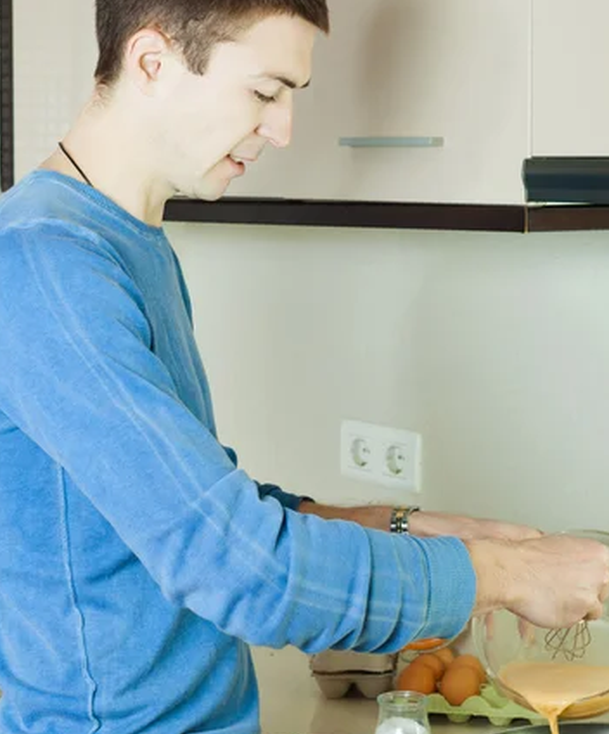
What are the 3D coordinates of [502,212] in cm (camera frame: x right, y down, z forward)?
(22, -17, 168)

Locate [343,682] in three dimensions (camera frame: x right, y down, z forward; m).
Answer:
(0.05, 0.40, 1.96)

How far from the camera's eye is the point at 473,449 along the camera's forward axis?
219 centimetres

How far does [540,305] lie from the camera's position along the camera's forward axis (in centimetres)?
208

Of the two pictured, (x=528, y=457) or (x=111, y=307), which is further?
(x=528, y=457)

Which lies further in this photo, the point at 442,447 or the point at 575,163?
the point at 442,447

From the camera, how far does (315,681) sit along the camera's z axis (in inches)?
79.1

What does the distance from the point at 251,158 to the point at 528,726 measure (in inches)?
28.1

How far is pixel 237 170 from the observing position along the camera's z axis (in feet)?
4.86

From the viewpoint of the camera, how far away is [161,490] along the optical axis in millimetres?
1222

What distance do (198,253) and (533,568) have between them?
1.35m

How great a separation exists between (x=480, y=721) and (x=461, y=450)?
0.44 meters

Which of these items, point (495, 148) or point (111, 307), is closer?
point (111, 307)

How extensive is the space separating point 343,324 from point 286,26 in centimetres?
96

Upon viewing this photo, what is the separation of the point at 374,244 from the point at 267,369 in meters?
0.31

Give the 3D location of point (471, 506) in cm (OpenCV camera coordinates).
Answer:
(24, 20, 220)

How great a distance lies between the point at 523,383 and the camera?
6.93 feet

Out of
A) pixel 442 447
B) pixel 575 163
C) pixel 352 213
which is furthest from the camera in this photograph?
pixel 442 447

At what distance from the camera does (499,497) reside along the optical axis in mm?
2164

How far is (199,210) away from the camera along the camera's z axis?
2180mm

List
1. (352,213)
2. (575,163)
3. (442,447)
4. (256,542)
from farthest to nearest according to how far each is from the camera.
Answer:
(442,447) > (352,213) > (575,163) > (256,542)

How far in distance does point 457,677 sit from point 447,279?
0.59 meters

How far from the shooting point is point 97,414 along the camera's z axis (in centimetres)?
123
